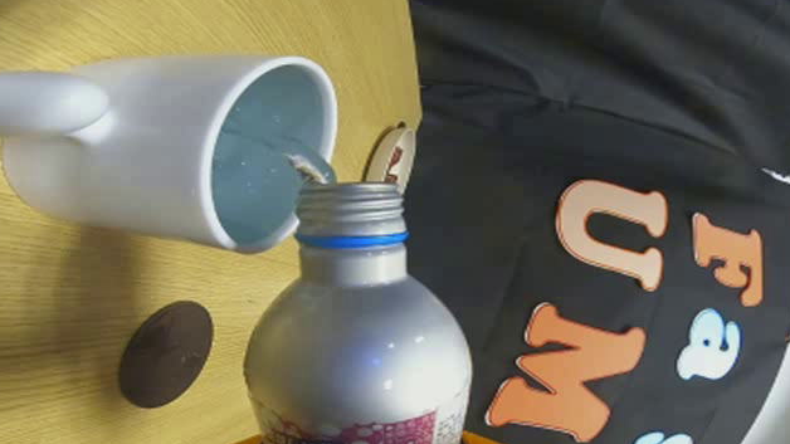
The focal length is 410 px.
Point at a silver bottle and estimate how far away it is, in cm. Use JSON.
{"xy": [359, 365], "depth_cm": 9.5}
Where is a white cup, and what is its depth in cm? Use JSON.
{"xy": [141, 149], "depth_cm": 8.5}
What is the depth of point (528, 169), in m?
0.765
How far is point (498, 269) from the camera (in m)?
0.777
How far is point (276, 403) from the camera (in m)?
0.102
